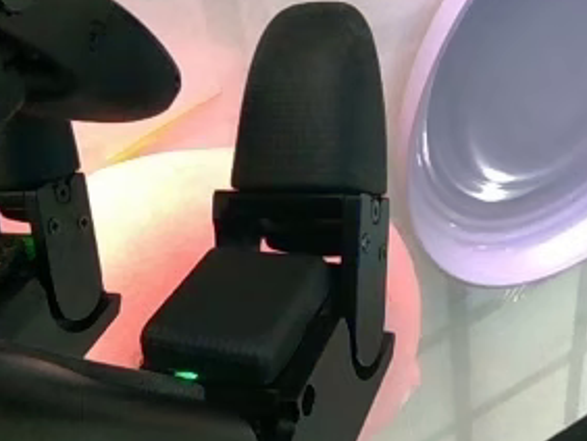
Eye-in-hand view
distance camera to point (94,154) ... 262 mm
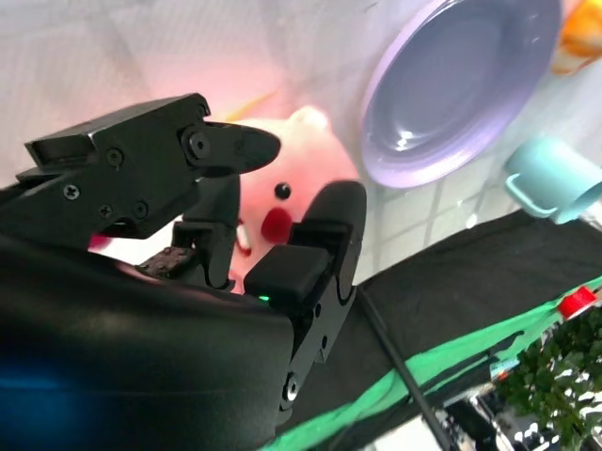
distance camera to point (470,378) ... 1169 mm
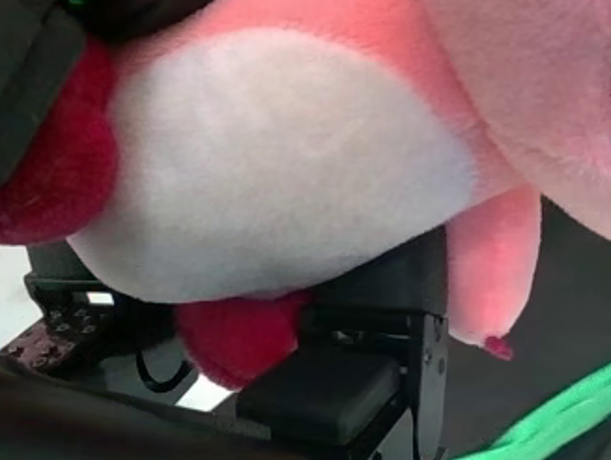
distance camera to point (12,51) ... 78 mm
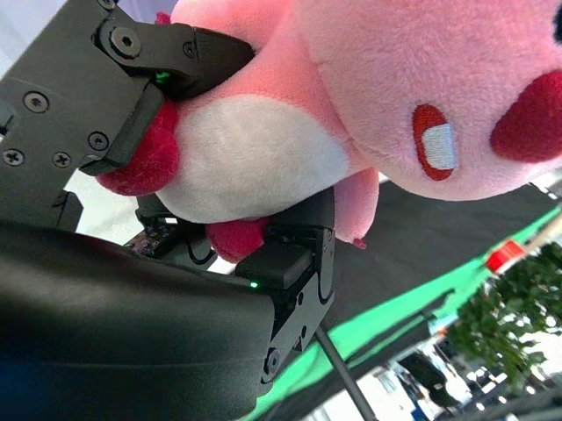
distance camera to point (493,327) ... 2926 mm
